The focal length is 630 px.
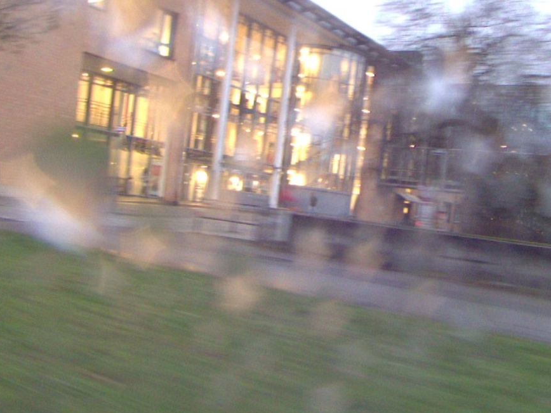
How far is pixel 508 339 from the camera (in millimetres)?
6406

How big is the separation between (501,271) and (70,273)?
7678mm

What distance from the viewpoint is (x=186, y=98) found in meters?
33.5

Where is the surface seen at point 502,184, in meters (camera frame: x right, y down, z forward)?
(6.66, -0.62, 17.86)

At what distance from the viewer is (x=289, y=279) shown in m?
9.94

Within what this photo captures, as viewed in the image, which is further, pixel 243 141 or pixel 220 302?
pixel 243 141

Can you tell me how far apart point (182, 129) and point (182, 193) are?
3.27 metres

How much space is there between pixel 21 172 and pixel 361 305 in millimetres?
22069

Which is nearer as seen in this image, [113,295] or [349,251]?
[113,295]

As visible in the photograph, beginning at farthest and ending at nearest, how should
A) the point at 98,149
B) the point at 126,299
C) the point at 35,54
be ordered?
1. the point at 98,149
2. the point at 35,54
3. the point at 126,299

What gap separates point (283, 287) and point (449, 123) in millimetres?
10820

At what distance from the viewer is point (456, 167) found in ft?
65.9

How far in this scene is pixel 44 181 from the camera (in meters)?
27.4

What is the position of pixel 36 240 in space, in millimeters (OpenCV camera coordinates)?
(-4075, 582, 11160)

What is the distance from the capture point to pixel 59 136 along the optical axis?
91.1 feet

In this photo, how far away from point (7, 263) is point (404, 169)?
1375 centimetres

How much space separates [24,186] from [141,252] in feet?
55.2

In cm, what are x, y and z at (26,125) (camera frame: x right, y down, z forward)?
(-1004, -314, 2659)

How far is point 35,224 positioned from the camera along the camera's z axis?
1515cm

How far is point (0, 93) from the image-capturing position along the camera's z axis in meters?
25.6

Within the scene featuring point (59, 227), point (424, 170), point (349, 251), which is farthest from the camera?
point (424, 170)

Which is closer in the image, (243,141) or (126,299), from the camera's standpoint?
(126,299)

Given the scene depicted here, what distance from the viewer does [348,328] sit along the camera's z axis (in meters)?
6.51
